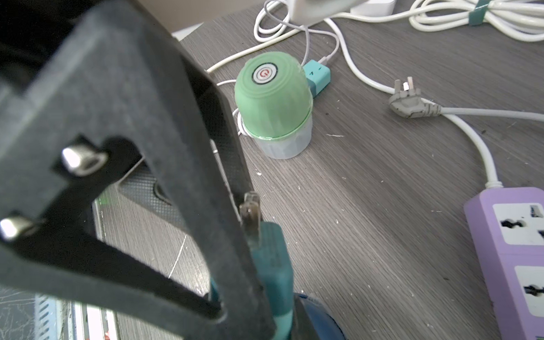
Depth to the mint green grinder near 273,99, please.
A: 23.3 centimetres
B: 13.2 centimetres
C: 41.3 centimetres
A
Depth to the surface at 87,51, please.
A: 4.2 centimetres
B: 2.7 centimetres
A
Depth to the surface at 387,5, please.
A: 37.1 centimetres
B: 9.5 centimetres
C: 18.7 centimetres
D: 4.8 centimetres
A
